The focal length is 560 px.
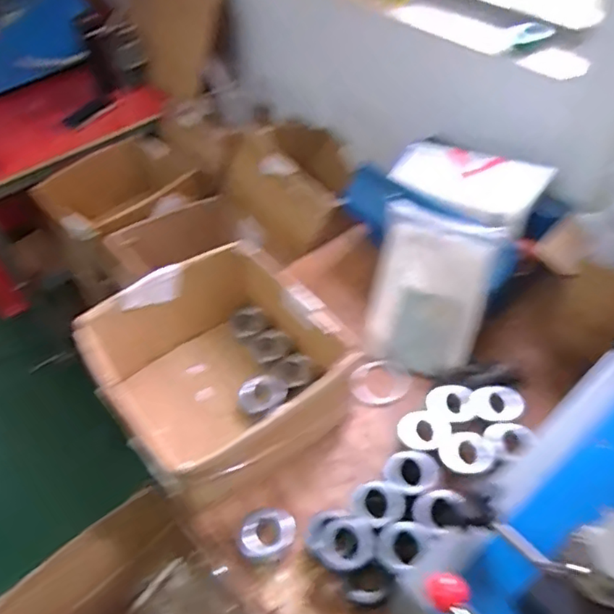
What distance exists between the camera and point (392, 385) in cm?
100.3

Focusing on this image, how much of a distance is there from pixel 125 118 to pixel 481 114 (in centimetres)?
103.3

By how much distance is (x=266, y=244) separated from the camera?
1.29 metres

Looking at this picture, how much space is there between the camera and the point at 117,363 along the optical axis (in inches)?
38.90

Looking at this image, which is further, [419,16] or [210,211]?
[210,211]

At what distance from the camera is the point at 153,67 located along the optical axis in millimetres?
1652

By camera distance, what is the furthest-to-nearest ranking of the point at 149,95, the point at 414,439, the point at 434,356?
1. the point at 149,95
2. the point at 434,356
3. the point at 414,439

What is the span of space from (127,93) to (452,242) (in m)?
1.15

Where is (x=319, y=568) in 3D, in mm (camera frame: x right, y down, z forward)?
(18, 372, 794)

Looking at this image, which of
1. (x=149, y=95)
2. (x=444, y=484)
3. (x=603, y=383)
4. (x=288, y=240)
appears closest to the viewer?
(x=603, y=383)

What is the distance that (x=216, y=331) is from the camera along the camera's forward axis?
41.52 inches

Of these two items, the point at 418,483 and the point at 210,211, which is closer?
the point at 418,483

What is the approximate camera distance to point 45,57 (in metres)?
1.70

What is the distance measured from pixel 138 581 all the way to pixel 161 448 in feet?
0.99

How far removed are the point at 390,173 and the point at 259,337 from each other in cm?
41.8

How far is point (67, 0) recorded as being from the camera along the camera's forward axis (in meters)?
1.62

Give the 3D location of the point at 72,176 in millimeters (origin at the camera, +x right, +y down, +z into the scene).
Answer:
(-607, -338, 1449)

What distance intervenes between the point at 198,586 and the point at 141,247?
733mm

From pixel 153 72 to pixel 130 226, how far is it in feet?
2.27

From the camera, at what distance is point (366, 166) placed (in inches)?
45.35

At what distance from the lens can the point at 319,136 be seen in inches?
57.34

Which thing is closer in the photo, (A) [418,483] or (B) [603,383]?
(B) [603,383]

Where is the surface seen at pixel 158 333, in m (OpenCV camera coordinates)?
(-0.265, 0.047, 1.001)
